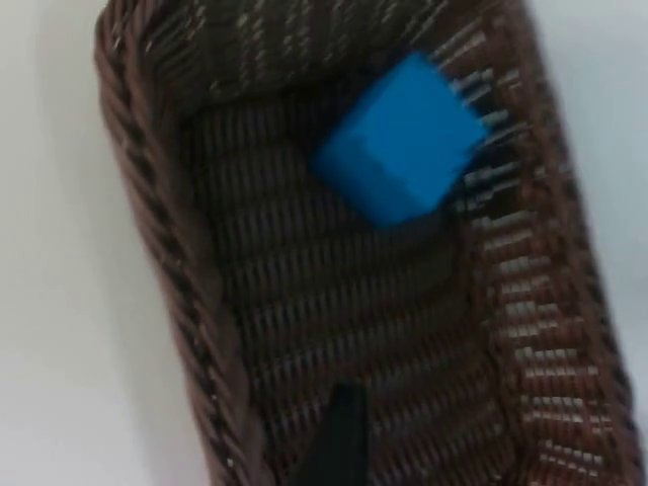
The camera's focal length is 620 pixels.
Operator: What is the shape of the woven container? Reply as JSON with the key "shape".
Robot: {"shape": "rectangular with rounded corners"}
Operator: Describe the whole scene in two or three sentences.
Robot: A brown woven basket rests on a pale surface, with a blue block inside it near one end. A dark object, probably the tip of the gripper, pokes in from the bottom edge of the photo. The picture is slightly blurry.
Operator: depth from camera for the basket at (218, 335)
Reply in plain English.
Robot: Somewhere near 24.6 centimeters.
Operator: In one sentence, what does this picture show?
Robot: It shows a view from above of a blue block lying in a brown woven basket on a pale surface.
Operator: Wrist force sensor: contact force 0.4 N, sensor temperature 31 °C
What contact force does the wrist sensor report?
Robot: The wrist sensor reports a contact force of 0.4 N.
